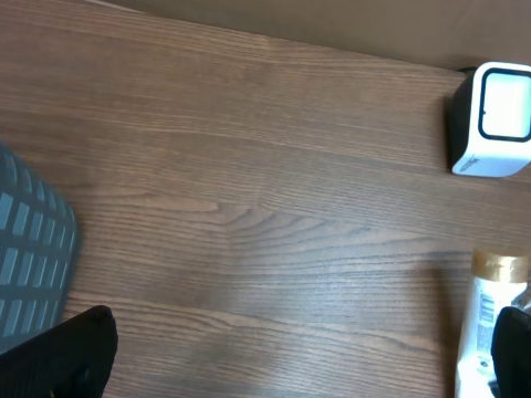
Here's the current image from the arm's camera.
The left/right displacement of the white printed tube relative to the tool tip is 0.185 m to the right.
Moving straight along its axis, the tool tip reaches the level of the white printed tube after 0.199 m.
